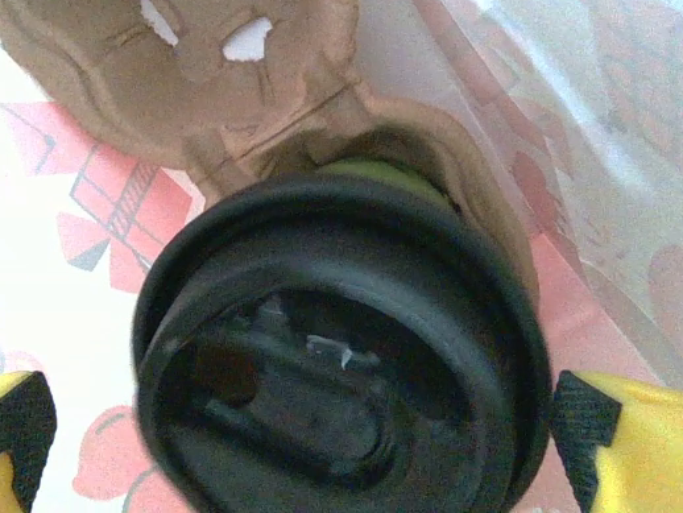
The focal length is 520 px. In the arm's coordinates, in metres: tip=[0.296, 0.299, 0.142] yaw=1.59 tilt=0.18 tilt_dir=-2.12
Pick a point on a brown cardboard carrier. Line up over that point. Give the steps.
Brown cardboard carrier: at (125, 91)
Where the gripper would land: (307, 381)
Error right in the image ≈ -0.077 m
Error up in the image ≈ 0.039 m
Image right, in the arm's axes = (cos(yaw), sin(yaw)) = (cos(1.59), sin(1.59)) = (-0.019, 1.000)
Image up, in the arm's axes = (-sin(yaw), cos(yaw)) = (-1.000, -0.019)
Move = error right · image right + error up · image up = -0.077 · (-0.019, 1.000) + 0.039 · (-1.000, -0.019) = (-0.038, -0.078) m
Goal = tip + move = (0.296, 0.299) + (-0.038, -0.078) = (0.258, 0.221) m
Distance to move = √((-0.038)² + (-0.078)²) = 0.087 m
Lined up before moving (within 0.02 m)? 0.087 ≥ 0.02, so no
